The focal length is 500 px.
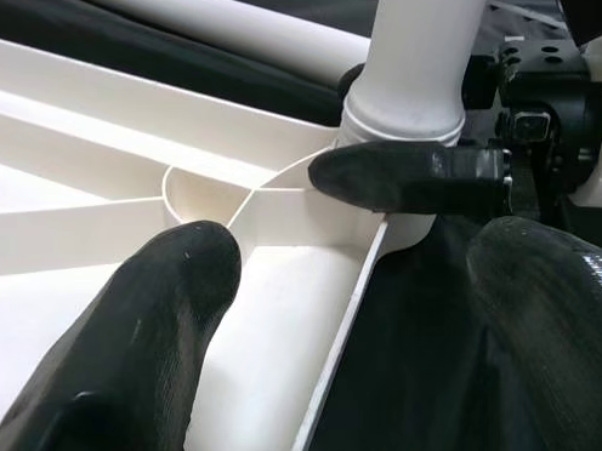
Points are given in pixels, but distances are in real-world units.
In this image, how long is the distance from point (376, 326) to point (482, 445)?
0.175ft

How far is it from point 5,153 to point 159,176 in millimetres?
75

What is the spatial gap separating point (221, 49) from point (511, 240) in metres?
0.26

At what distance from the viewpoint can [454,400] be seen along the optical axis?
0.559ft

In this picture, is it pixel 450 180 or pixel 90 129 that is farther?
pixel 90 129

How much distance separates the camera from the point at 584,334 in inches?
2.57

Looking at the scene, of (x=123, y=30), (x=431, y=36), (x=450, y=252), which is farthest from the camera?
(x=123, y=30)

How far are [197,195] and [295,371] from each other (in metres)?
0.08

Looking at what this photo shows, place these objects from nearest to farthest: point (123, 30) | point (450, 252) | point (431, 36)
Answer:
1. point (431, 36)
2. point (450, 252)
3. point (123, 30)

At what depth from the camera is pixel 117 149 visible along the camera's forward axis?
21.1 cm

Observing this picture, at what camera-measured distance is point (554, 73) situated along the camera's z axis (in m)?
0.17

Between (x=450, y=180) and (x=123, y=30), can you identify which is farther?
(x=123, y=30)

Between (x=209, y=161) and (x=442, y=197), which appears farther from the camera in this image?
(x=209, y=161)

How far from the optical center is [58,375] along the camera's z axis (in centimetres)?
5.9

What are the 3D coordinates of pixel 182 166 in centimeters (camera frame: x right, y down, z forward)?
(-5.0, -2.5, 21.0)

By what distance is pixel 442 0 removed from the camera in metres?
0.15

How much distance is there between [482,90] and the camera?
0.20 metres

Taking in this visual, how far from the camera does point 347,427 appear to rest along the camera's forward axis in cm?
16.3

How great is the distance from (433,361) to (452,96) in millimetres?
95

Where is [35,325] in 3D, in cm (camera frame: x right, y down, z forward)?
(-8.9, 3.4, 17.0)

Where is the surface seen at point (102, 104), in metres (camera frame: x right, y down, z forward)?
(-0.093, -0.057, 0.233)

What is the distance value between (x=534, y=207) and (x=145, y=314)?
13.8cm

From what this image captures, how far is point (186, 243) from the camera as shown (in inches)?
3.41
